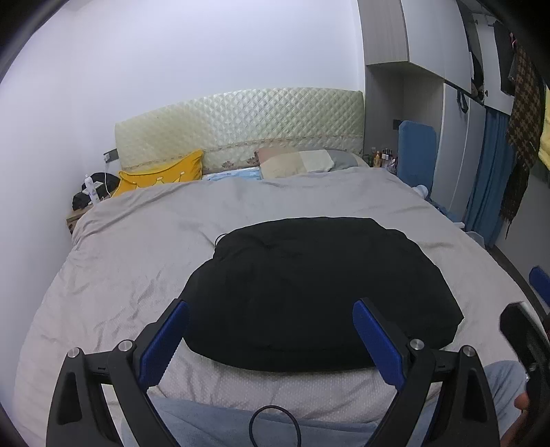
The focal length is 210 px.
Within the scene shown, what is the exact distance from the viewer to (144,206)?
0.92 metres

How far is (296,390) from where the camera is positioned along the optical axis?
297 mm

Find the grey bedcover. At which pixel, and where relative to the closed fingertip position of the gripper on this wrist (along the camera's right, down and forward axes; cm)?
(130, 248), offset (-52.9, -0.4, 53.1)

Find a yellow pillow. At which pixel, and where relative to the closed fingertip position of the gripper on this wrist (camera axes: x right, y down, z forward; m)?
[161,175], offset (-0.675, -0.425, 0.990)

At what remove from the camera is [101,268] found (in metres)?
0.58

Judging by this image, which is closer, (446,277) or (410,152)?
(446,277)

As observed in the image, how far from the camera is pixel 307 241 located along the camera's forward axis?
0.41 meters

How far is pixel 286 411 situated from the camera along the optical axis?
10.37 inches

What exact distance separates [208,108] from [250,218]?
2.894ft

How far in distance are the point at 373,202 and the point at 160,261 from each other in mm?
836

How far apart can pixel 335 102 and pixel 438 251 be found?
44.86 inches

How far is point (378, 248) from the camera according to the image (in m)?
0.38

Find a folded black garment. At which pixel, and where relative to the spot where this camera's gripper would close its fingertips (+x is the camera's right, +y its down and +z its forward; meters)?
(309, 289), offset (0.057, 0.040, 0.178)

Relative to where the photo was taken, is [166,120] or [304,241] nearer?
[304,241]

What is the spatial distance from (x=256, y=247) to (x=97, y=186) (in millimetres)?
1488

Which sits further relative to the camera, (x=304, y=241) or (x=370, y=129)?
(x=370, y=129)

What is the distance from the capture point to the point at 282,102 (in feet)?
3.72

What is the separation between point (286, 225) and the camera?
1.588 ft

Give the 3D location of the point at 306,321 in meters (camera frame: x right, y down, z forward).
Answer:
(0.049, 0.116, 0.281)

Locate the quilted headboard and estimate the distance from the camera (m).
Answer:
[240, 127], 1.199 m

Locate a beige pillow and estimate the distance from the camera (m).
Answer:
(303, 162), 1.109 m

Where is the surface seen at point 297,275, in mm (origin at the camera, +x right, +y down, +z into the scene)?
(39, 56, 325)
